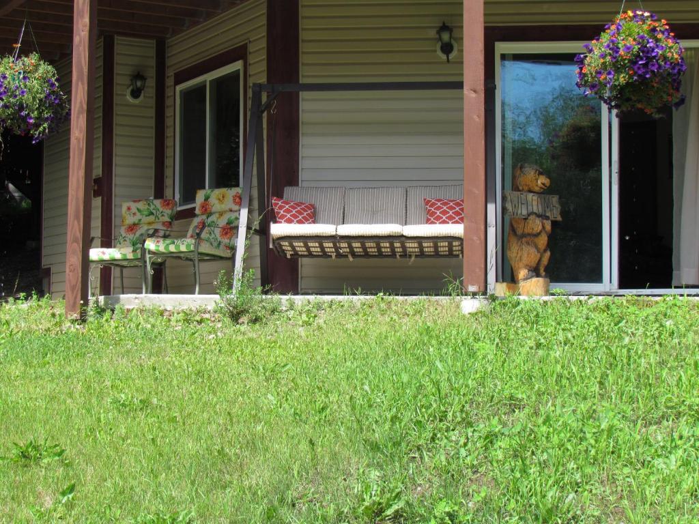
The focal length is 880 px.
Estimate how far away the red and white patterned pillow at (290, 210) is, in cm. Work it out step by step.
Opposite edges: (272, 209), (315, 214)
True size: about 36.5 cm
Apparent size = sqrt((315 - 272)^2 + (214 - 209)^2) = 43 px
Distance from the camera = focal length * true size / apparent size = 880 * 36.5 / 43 = 747.0 cm
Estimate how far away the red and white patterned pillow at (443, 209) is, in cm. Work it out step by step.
Opposite edges: (425, 211), (463, 211)
True size: about 32.2 cm
Apparent size = 463 - 425 = 38 px
Distance from the camera = focal length * true size / apparent size = 880 * 32.2 / 38 = 745.7 cm
